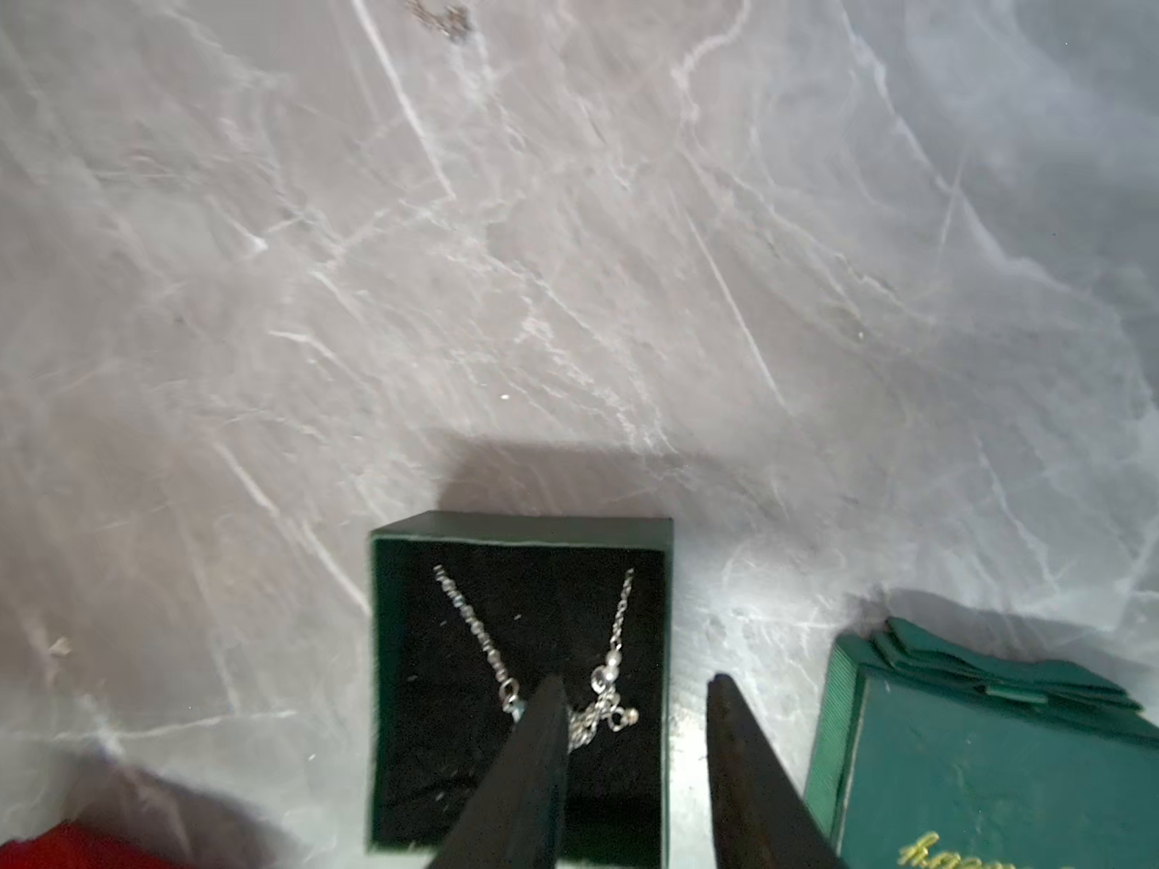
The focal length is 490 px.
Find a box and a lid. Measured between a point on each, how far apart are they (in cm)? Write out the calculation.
Box: at (521, 527), depth ≈ 14.8 cm
Lid: at (1009, 767), depth ≈ 13.1 cm
Difference in the image plane ≈ 14.7 cm
Depth difference = 14.8 - 13.1 = 1.7 cm
Total distance = √(difference in the image plane² + depth difference²) = √(14.7² + 1.7²) = 14.8 cm
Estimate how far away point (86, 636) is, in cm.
17.4
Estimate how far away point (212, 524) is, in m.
0.17
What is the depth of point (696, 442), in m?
0.16
